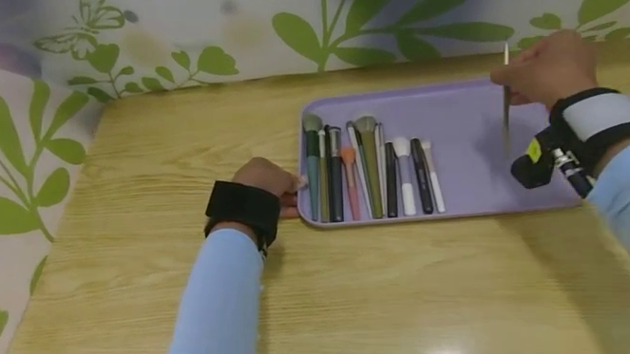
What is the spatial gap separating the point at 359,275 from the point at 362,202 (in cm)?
9.5

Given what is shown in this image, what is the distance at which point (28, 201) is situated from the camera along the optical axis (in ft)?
1.74

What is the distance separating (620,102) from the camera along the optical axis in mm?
353

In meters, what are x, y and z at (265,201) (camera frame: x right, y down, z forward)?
(-0.046, 0.025, 0.439)

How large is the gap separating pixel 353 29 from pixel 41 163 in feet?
1.35

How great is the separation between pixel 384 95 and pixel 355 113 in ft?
0.16

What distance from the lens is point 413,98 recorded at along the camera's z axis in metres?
0.61

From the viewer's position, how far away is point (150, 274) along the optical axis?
0.53 metres

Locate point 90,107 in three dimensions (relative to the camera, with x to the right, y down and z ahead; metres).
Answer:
(-0.316, -0.108, 0.678)

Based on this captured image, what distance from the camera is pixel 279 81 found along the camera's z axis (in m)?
0.70

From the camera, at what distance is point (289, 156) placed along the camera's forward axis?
598mm

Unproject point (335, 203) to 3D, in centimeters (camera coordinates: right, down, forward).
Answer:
(2.3, 3.4, 53.3)

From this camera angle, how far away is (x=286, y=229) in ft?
1.73

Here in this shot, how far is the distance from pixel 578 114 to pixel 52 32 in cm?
56.7

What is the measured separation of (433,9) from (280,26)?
18.0 cm

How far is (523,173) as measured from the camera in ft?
1.36

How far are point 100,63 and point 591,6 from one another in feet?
1.97

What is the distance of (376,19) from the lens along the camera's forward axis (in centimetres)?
57.4
